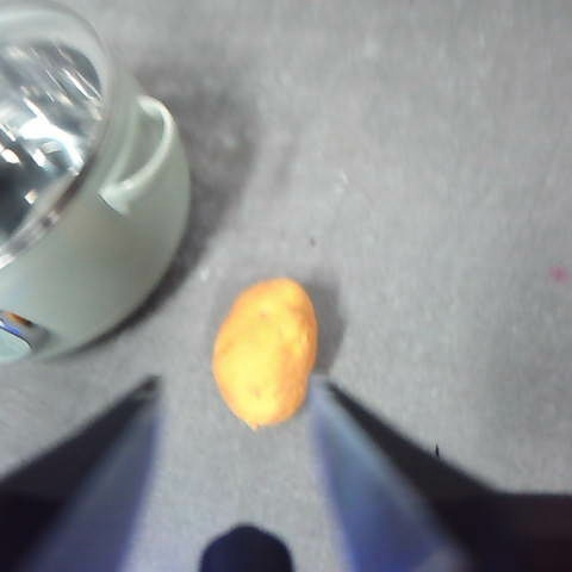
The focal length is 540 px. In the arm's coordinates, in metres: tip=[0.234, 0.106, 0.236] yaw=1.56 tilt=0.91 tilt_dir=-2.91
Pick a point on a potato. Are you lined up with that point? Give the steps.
Potato: pixel (265, 349)
Spot straight below the gripper: (345, 502)
Error right in the picture ≈ -0.034 m
Error up in the picture ≈ 0.079 m
Picture right, in the arm's axes = (cos(yaw), sin(yaw)) = (cos(1.56), sin(1.56)) = (0.011, 1.000)
Picture up, in the arm's axes = (-sin(yaw), cos(yaw)) = (-1.000, 0.011)
Move = error right × picture right + error up × picture up = -0.034 × (0.011, 1.000) + 0.079 × (-1.000, 0.011) = (-0.079, -0.033) m
Goal = tip + move = (0.234, 0.106) + (-0.079, -0.033) = (0.155, 0.073) m
Length of the move = √((-0.079)² + (-0.033)²) = 0.086 m
Lined up (within 0.02 m)? 0.086 ≥ 0.02, so no
